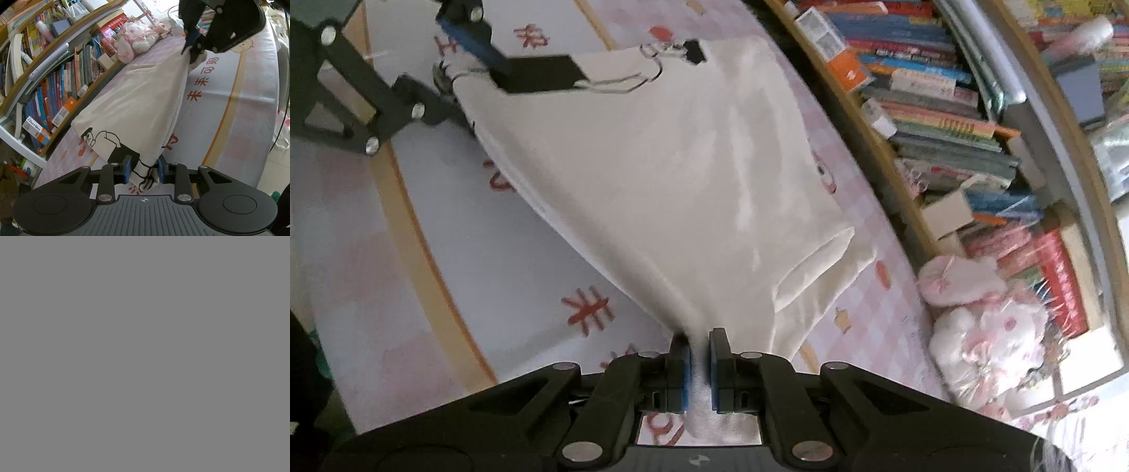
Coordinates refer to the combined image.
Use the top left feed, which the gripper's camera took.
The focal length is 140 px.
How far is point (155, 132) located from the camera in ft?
0.48

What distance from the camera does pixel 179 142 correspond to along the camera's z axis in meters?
0.17

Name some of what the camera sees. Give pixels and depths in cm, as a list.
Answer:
- bookshelf [54,87]: 50.8 cm

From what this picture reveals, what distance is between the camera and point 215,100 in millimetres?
174

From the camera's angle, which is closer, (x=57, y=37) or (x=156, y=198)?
(x=156, y=198)

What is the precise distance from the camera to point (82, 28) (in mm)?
522

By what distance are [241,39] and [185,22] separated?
8.7 centimetres

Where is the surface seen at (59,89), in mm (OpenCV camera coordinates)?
(-398, -168, 523)

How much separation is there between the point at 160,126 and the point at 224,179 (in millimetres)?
91

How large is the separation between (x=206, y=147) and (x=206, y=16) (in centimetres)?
54.5

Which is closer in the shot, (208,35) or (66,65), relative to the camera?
(208,35)

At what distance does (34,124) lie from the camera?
436 millimetres

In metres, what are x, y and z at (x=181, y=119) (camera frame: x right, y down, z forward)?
(0.051, -0.008, 0.190)

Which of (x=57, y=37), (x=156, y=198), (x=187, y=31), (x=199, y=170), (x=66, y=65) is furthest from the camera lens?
(x=66, y=65)

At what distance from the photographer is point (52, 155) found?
0.47 metres

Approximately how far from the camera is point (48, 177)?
368 millimetres

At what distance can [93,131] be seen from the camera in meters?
0.27
